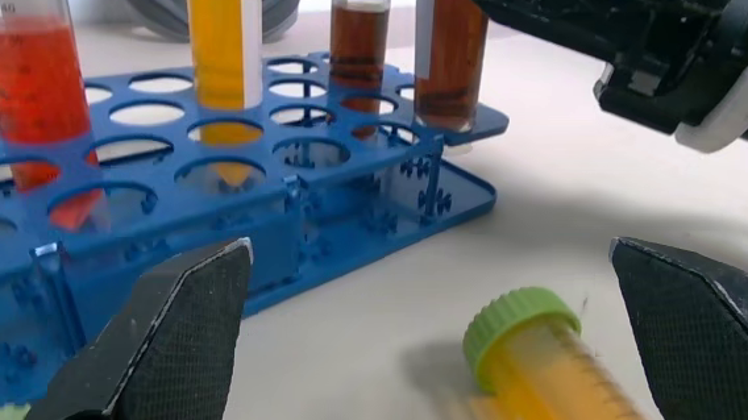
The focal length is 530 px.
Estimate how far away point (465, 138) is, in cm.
23.0
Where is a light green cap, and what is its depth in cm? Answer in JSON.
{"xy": [518, 308], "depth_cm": 15.3}
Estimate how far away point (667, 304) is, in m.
0.083
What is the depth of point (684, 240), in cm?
24.7
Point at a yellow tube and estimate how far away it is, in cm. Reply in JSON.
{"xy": [537, 361], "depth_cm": 14.5}
